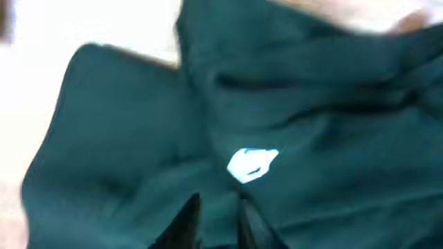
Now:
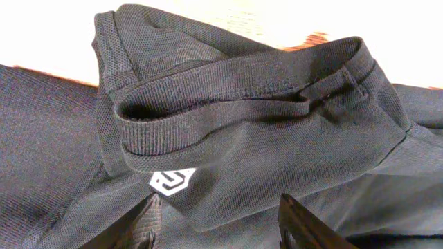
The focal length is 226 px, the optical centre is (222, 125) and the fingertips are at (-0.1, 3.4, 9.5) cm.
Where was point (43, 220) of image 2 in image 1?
[120, 190]
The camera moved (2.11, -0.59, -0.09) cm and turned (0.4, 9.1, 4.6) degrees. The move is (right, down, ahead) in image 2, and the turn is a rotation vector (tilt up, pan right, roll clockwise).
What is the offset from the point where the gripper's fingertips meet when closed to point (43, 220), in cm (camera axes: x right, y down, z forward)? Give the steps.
In image 1: (120, 190)
Lens distortion: small
Corrected for the turn = (120, 190) rotated by (-0.4, -9.1, -4.6) degrees = (79, 208)
Parallax in x = 79 − 43 = 36 px
Pixels from centre = 79 − 222 = -143 px
Depth = (focal length × move right − pixels from centre × move ahead) ÷ parallax = (226 × 2.11 − (-143) × (-0.09)) ÷ 36 = (476.86 − 12.87) ÷ 36 = 463.99 ÷ 36 = 12.9 cm
Right of the camera ≈ -10.4 cm
Down from the camera ≈ 5.6 cm
Offset = (right, down, depth) − fingertips = (-10.4, 5.6, 12.9) − (-0.1, 3.4, 9.5) = (-10.3, 2.2, 3.4) cm
Would the fingertips close on that exact spot? no
